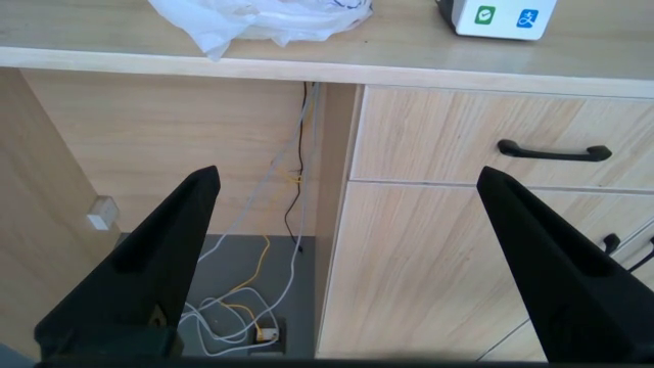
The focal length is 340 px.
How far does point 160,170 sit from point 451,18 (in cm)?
97.3

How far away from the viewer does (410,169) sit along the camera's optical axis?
1.388 feet

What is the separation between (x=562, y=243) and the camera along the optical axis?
0.322 feet

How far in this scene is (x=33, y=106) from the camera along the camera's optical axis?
2.912 feet

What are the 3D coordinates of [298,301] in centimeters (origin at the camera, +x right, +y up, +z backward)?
(-10.3, -36.2, -117.9)

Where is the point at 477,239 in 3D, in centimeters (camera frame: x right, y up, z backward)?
(22.9, -6.9, -53.5)

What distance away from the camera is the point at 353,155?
0.406 m

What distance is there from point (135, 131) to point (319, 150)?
52.7 centimetres

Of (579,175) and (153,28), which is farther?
(579,175)

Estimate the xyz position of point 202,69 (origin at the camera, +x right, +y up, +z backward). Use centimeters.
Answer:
(-11.7, 11.7, -31.9)

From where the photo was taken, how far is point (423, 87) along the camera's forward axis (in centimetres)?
34.2

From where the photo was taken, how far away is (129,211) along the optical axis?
48.61 inches

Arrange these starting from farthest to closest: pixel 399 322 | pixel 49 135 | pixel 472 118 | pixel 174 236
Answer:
pixel 49 135 → pixel 399 322 → pixel 472 118 → pixel 174 236

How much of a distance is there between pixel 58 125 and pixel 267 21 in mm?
968

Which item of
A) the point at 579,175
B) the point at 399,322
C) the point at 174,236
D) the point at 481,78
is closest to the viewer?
the point at 174,236

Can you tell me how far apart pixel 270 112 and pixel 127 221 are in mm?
752

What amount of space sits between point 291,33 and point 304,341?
1008 mm

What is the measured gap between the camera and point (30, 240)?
90.6cm

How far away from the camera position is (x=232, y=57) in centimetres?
31.2

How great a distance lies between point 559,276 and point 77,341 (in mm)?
110

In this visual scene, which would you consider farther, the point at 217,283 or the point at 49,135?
the point at 217,283

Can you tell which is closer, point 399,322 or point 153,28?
point 153,28

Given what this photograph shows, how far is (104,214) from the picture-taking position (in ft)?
3.775
